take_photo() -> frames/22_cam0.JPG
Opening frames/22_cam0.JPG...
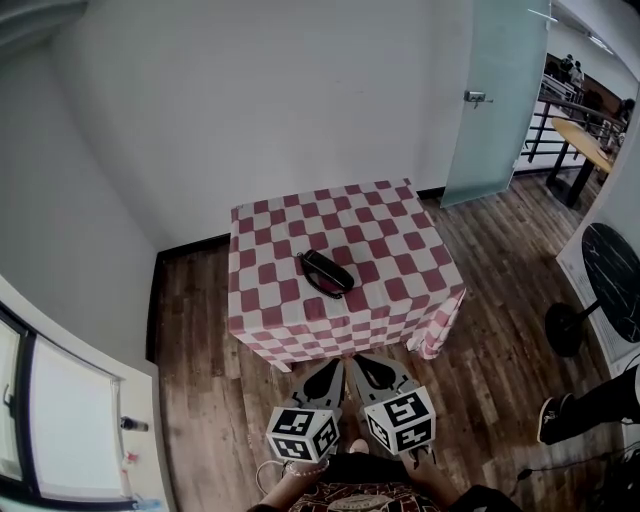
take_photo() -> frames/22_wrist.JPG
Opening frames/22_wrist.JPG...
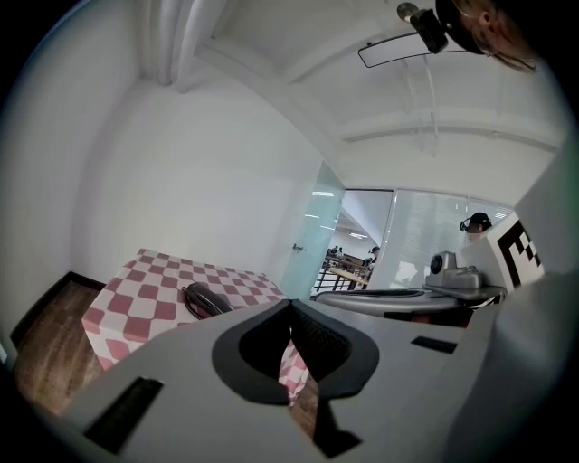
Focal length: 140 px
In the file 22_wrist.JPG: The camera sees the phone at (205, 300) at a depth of 0.38 meters.
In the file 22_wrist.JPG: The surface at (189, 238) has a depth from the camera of 1.12 meters.
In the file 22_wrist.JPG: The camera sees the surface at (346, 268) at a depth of 3.11 meters.
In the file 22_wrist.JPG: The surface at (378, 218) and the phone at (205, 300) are 2.83 meters apart.
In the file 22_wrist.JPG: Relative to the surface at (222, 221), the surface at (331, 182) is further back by 0.87 meters.
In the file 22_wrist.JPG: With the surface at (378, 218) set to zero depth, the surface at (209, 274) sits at -1.67 meters.
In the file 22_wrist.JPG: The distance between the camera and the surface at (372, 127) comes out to 1.90 meters.
